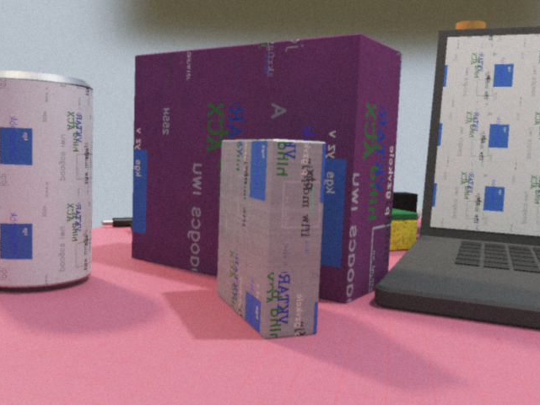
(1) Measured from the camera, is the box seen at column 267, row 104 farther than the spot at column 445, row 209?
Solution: no
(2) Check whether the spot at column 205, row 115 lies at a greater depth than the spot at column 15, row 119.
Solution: yes
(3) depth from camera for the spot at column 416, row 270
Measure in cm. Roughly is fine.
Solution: 35 cm
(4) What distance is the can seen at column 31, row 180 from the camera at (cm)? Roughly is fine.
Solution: 30 cm
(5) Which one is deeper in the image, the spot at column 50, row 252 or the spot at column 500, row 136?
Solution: the spot at column 500, row 136
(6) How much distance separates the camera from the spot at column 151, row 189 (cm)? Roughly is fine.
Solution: 39 cm
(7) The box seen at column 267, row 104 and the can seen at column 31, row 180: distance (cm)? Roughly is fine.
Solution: 14 cm
